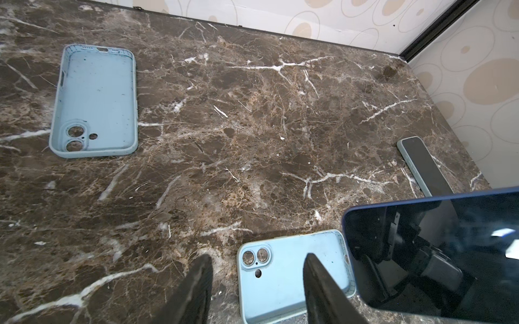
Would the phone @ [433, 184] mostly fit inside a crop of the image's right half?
Yes.
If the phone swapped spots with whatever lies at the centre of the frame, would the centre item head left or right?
Right.
